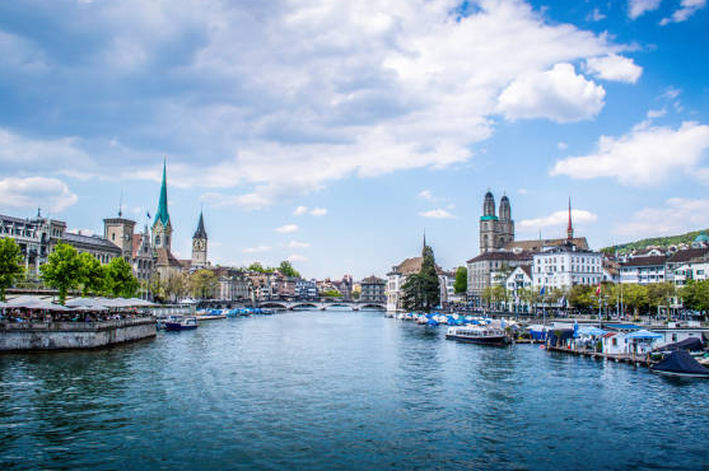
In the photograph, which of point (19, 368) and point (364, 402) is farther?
point (19, 368)

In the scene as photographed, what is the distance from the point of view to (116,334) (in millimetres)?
58098

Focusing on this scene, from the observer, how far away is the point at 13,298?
58026 millimetres

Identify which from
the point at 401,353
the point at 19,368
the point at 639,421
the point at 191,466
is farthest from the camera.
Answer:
the point at 401,353

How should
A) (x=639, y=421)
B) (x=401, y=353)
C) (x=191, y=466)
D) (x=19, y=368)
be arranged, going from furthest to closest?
(x=401, y=353)
(x=19, y=368)
(x=639, y=421)
(x=191, y=466)

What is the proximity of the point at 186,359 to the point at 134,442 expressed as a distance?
27371 millimetres

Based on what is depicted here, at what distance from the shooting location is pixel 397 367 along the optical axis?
48333mm

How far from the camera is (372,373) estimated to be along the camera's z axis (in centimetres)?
4404

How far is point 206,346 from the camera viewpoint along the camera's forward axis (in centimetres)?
6249

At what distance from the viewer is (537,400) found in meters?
33.4

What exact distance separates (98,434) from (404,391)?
1898 cm

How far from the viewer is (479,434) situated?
84.3ft

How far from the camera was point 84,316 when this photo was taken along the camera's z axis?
2302 inches

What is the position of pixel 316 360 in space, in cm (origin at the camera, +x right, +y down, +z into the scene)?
(-357, 1181, 5166)

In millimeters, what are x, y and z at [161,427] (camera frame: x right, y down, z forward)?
(-9091, 9016, 26018)

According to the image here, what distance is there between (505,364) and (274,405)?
87.5 feet

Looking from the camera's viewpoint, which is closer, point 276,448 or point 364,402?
point 276,448

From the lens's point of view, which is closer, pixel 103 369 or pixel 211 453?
pixel 211 453

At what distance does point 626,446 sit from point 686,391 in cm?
1597

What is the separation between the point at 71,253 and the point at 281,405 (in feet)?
146

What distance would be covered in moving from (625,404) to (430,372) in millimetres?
16610

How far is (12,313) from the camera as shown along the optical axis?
5772cm

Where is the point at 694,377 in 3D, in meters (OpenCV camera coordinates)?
(25.91, 10.83, 41.20)
